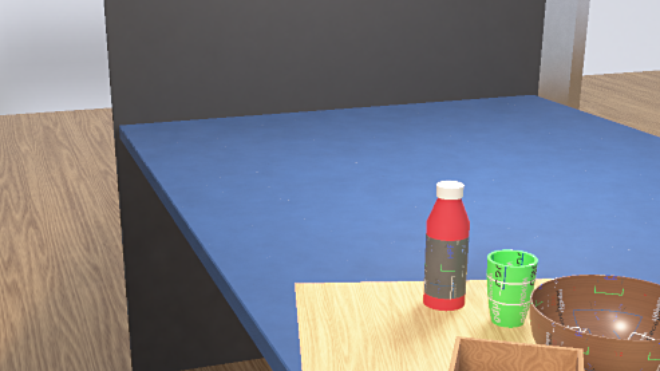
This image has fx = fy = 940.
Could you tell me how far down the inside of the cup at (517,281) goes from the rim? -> 7 cm.
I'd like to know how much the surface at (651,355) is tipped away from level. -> 85°.
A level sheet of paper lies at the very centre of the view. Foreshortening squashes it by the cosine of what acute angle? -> 74°.
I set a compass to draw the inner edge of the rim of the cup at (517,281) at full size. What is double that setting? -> 5 cm.
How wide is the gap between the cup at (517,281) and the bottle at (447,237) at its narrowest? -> 3 cm.
